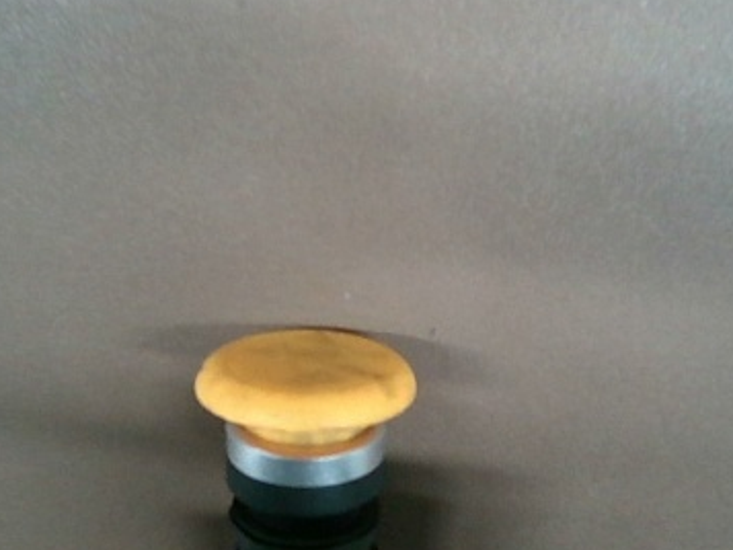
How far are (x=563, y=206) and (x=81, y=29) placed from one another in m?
0.095

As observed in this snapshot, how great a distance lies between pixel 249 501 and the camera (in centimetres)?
13.7

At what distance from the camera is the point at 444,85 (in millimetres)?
148

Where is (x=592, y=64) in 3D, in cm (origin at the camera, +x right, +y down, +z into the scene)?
(4.1, -3.8, 14.6)

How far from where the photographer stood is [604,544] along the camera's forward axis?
171 millimetres

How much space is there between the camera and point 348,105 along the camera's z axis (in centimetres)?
14.9

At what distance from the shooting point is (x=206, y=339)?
0.160 meters

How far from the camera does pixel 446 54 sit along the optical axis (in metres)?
0.146

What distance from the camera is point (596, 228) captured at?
0.154 meters

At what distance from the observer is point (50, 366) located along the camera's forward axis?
162 millimetres

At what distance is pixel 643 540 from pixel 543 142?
89 mm

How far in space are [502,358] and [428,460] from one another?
2.7cm

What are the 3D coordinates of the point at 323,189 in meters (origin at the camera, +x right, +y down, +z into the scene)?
(-0.008, -0.016, 0.153)

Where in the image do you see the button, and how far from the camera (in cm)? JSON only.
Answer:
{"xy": [302, 532], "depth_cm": 13.8}

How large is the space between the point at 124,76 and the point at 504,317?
8.5 centimetres
